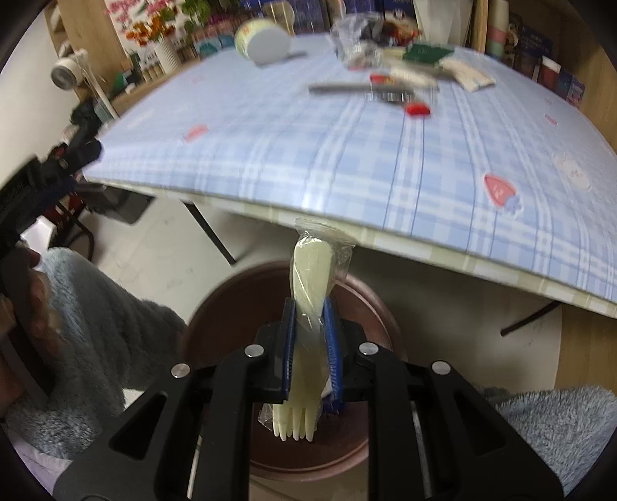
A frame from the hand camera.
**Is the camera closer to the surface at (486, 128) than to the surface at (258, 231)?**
Yes

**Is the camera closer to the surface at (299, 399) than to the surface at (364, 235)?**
Yes

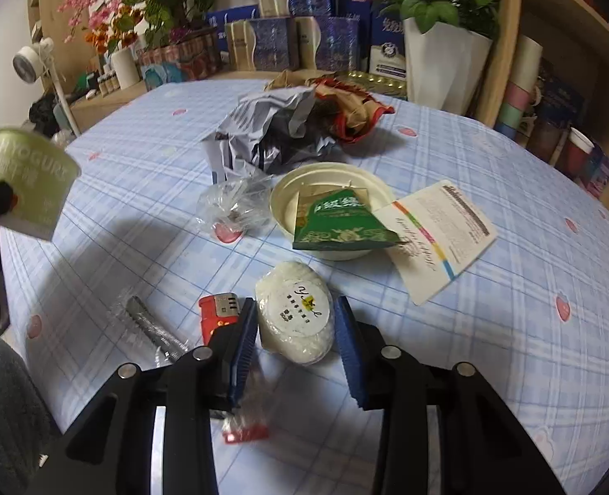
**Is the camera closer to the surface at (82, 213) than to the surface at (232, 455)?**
No

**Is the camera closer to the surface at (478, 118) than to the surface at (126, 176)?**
No

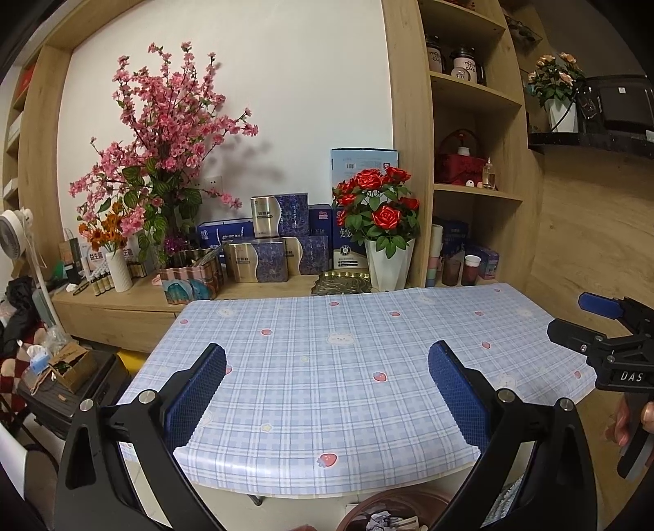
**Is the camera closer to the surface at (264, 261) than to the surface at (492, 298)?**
No

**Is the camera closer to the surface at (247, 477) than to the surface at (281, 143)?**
Yes

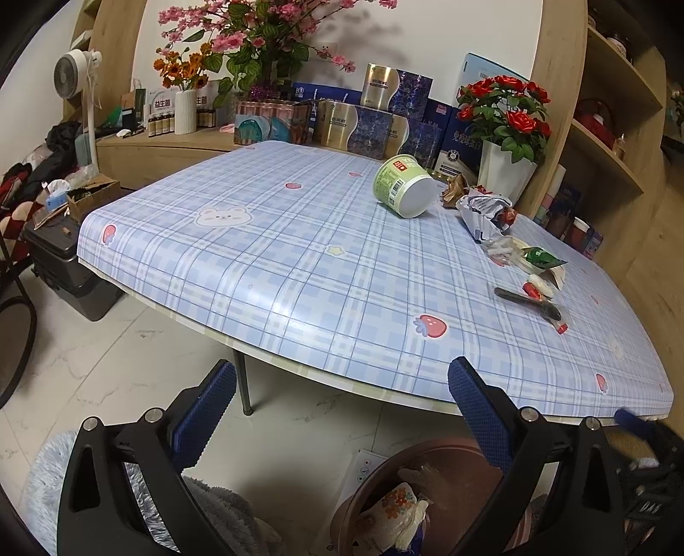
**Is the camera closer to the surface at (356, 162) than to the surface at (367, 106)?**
Yes

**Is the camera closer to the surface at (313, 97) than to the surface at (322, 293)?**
No

